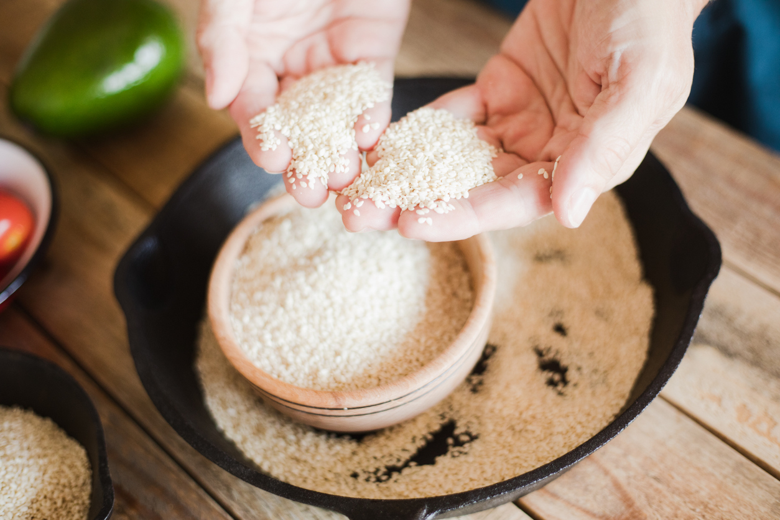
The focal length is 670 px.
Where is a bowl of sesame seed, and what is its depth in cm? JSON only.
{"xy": [348, 316], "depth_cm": 30.4}
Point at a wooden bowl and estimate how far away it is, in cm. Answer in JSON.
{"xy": [361, 400], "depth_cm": 26.9}
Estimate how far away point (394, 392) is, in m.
0.271
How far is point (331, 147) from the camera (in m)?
0.303
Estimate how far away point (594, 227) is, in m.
0.368
